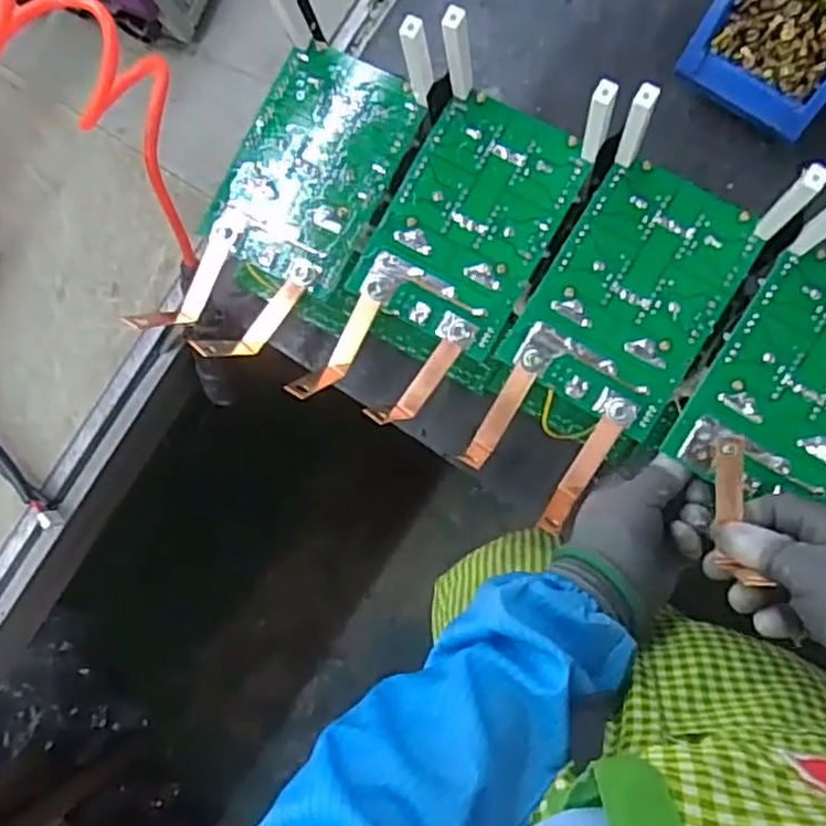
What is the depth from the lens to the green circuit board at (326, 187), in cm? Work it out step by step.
Edges: (382, 69), (265, 298)
True size parallel to the image plane: about 18.6 cm
Size in pixels = sqrt((382 - 265)^2 + (298 - 69)^2) = 257 px
Focal length: about 720 px
Depth = focal length * true size / size in pixels = 720 * 18.6 / 257 = 52.1 cm
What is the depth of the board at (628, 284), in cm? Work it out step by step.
Edges: (702, 187), (570, 403)
True size parallel to the image plane: about 16.7 cm
Size in pixels = sqrt((702 - 570)^2 + (403 - 187)^2) = 253 px
Depth = focal length * true size / size in pixels = 720 * 16.7 / 253 = 47.5 cm
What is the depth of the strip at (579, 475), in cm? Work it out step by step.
Edges: (613, 422), (545, 531)
True size parallel to the image plane: about 8.6 cm
Size in pixels = sqrt((613 - 545)^2 + (531 - 422)^2) = 128 px
Depth = focal length * true size / size in pixels = 720 * 8.6 / 128 = 48.4 cm
